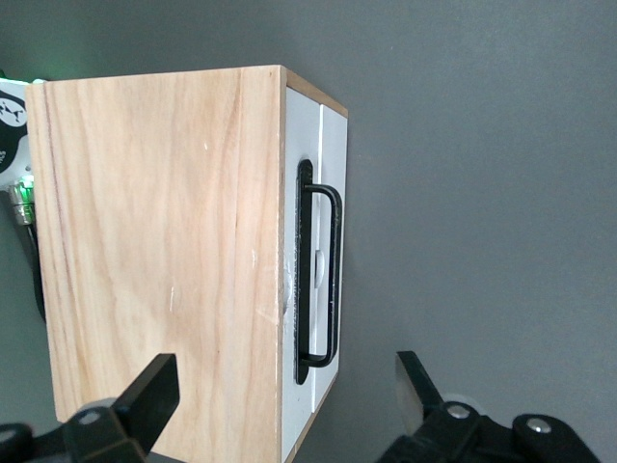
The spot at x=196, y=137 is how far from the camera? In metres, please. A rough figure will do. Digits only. 0.29
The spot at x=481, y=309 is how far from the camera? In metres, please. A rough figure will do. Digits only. 0.44
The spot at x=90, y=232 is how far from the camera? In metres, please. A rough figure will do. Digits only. 0.35
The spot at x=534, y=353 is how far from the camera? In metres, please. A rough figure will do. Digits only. 0.43
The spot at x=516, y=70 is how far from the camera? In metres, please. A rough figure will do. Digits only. 0.39
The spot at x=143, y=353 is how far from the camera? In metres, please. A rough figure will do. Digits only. 0.35
